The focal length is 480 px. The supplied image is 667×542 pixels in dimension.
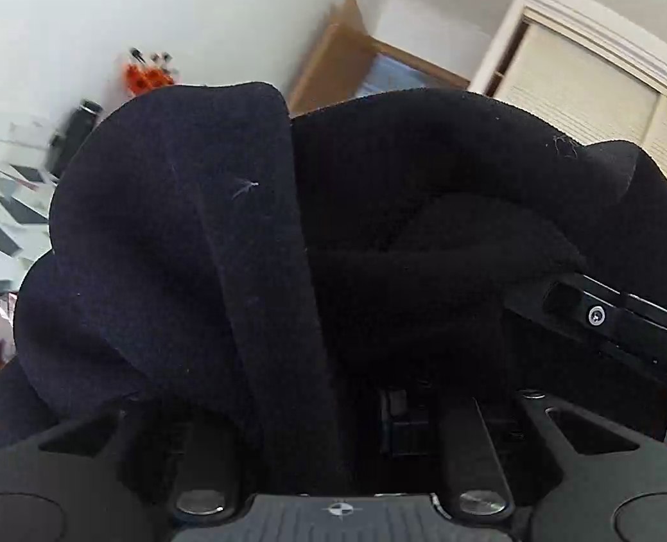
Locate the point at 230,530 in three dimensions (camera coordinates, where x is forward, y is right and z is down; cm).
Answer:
(5.6, -1.4, 3.5)

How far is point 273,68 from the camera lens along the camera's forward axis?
196.8 centimetres

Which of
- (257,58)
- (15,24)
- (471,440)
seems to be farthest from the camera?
(257,58)

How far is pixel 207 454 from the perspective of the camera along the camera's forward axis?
0.073 m

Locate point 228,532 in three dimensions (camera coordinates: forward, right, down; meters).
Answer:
(0.055, -0.014, 0.035)

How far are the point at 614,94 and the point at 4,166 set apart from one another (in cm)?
278.6

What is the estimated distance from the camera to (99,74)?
1.158 m

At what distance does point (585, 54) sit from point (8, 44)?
266.4 cm

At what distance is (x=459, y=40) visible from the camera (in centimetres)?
274.4

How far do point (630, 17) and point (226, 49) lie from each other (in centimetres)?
212.9

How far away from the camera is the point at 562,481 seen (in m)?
0.061

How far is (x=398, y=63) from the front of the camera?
2868mm

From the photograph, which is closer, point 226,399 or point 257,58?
point 226,399

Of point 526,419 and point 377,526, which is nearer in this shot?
point 377,526

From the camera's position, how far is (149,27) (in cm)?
122.6

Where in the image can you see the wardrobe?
(626, 133)

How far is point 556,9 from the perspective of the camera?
83.56 inches
